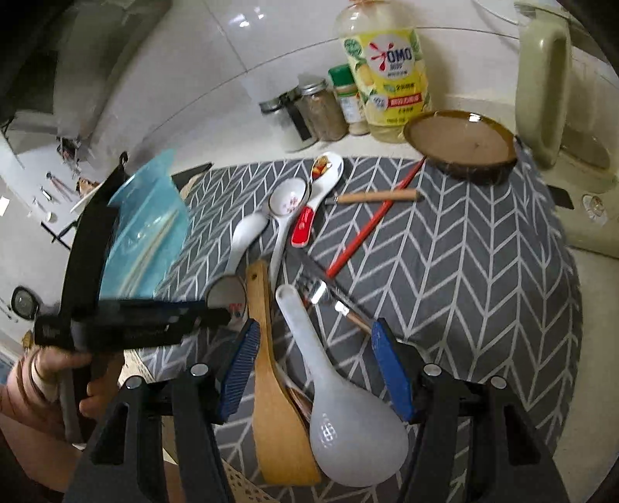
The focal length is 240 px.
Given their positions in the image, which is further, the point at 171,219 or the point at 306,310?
the point at 171,219

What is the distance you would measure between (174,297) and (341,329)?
0.755 ft

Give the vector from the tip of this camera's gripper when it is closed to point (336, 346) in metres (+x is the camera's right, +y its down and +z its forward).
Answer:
(0.015, 0.028, 0.045)

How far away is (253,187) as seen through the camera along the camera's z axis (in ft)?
1.120

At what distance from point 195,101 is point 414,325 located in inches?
24.91

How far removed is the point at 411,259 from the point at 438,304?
0.047 meters

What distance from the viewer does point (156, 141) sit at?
0.610m

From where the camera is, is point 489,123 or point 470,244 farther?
point 489,123

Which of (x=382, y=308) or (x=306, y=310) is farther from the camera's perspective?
(x=306, y=310)

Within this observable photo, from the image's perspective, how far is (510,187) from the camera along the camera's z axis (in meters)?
0.178

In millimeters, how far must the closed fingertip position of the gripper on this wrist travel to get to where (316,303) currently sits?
71

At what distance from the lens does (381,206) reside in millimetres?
232

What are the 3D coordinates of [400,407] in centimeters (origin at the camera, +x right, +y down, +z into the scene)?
(3.1, 5.2, 7.0)

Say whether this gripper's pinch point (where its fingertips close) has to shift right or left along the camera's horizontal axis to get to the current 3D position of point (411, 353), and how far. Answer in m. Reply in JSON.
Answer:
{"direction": "right", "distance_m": 0.038}

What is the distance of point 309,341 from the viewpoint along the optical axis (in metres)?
0.175

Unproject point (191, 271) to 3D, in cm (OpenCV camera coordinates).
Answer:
(-16.7, 1.2, 29.0)

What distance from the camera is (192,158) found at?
59.0 centimetres

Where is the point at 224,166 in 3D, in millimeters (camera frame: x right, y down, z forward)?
(-191, -201, 444)

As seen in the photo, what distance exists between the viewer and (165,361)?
0.734 feet

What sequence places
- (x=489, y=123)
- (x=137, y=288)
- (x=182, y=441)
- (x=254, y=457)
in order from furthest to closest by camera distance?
(x=137, y=288) > (x=489, y=123) > (x=254, y=457) > (x=182, y=441)

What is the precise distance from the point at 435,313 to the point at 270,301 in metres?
0.144

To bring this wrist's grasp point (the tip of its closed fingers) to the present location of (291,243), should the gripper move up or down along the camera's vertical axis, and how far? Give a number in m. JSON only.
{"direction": "up", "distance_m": 0.055}

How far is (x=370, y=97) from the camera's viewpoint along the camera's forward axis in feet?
0.788

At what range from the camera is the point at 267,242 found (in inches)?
10.38

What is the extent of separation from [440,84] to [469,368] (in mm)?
368

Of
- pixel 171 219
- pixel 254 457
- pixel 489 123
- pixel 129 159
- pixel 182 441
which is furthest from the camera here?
pixel 129 159

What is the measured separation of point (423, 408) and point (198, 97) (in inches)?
25.49
